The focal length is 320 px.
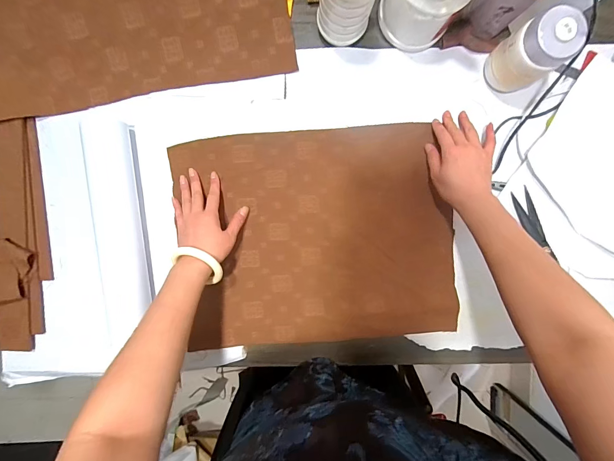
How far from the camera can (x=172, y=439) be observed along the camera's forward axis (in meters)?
1.186

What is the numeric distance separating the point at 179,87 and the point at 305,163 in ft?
0.808

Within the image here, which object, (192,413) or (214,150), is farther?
(192,413)

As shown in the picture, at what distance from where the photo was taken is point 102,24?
50.7 centimetres

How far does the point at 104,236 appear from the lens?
0.503 meters

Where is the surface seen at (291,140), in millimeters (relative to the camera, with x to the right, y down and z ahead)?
(-26, -151, 537)

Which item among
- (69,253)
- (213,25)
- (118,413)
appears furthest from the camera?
(69,253)

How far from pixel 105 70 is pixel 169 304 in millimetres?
409

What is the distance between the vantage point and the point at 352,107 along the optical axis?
54.7 centimetres

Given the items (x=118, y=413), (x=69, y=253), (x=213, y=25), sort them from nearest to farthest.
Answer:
(x=118, y=413), (x=213, y=25), (x=69, y=253)

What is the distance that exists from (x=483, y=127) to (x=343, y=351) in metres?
0.456

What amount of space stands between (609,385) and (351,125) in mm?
454

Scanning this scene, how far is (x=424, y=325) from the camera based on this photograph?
1.877ft

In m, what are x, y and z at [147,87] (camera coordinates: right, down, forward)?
(-0.268, -0.240, 0.540)

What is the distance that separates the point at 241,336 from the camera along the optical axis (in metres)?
0.574

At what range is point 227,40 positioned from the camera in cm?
51.9

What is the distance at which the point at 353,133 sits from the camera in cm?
54.0

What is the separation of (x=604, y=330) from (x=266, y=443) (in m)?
0.327

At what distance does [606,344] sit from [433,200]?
308mm

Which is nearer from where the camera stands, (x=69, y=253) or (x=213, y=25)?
(x=213, y=25)

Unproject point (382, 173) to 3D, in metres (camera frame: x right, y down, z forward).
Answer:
(0.130, -0.098, 0.553)

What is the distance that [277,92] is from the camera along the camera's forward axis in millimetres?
539
